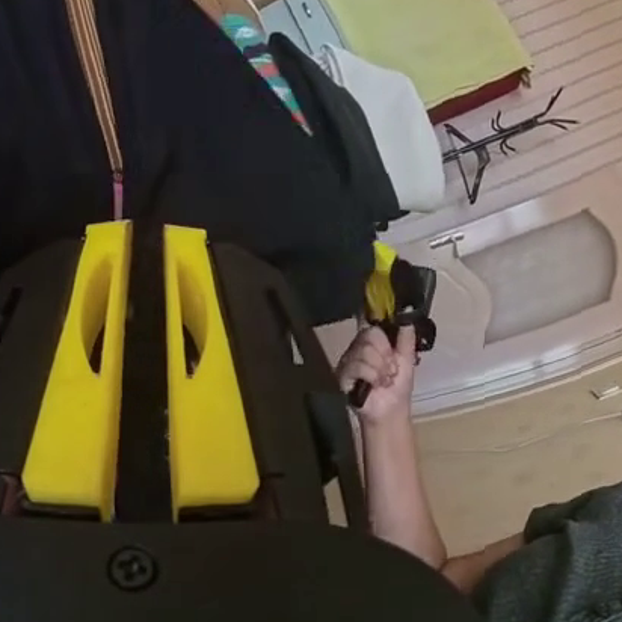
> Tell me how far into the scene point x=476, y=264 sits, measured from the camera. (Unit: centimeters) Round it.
~312cm.
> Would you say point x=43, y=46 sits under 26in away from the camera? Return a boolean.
True
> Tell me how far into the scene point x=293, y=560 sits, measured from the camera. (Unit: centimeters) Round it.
~6cm.
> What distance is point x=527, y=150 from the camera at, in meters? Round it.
~2.89m.
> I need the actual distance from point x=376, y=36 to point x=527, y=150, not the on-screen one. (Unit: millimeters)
~1349mm.
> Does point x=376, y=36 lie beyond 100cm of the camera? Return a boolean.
True
